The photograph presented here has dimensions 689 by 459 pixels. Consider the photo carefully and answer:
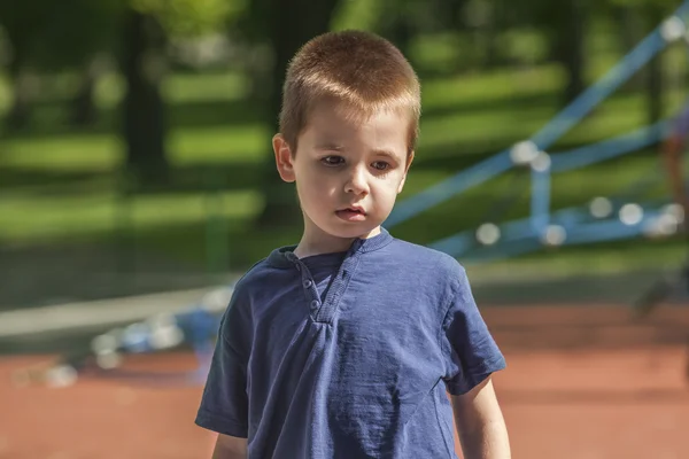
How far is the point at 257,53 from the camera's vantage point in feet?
162

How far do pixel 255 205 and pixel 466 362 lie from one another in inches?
757

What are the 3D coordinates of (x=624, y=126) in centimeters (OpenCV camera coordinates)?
(605, -222, 3206)

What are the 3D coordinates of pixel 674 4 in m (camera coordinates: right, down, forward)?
(4.81, -3.29, 21.59)

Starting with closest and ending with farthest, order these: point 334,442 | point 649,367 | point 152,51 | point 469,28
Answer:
1. point 334,442
2. point 649,367
3. point 152,51
4. point 469,28

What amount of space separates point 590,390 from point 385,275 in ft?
23.1

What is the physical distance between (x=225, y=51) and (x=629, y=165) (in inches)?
1980

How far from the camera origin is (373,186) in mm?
2506

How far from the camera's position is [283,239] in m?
17.4

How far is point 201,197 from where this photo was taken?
901 inches

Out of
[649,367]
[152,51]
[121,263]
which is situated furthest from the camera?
[152,51]

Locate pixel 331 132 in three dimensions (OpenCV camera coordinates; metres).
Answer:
(-0.02, -0.16, 2.52)

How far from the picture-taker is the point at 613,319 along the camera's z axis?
1217cm

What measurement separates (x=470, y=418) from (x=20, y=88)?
155 feet

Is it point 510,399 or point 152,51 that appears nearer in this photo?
point 510,399

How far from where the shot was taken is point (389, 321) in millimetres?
2496

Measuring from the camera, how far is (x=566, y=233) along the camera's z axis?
1013 cm

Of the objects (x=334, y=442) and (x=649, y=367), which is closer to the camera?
(x=334, y=442)

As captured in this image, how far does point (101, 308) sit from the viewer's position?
13.6 m

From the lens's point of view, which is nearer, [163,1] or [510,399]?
[510,399]

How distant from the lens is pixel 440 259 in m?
2.58

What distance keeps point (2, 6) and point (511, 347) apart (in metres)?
18.7

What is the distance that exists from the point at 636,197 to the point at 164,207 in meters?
7.46
